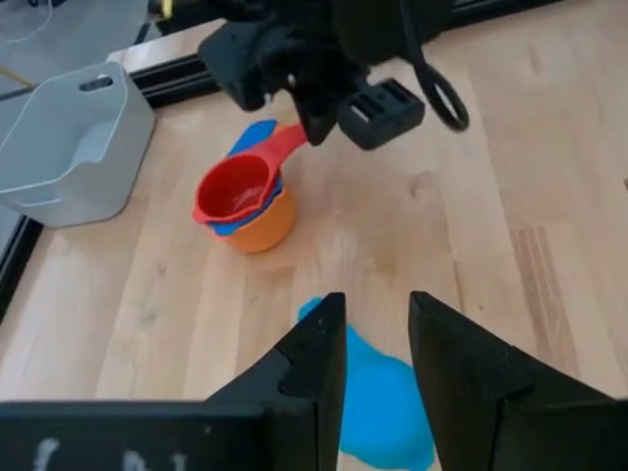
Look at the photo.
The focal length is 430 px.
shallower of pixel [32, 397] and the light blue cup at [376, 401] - the light blue cup at [376, 401]
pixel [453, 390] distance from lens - 0.07 meters
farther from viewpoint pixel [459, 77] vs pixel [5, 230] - pixel [5, 230]
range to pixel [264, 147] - 0.39 meters
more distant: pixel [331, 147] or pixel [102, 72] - pixel [102, 72]
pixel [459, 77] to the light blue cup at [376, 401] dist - 0.34 meters
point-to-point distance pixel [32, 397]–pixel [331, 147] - 0.38 meters
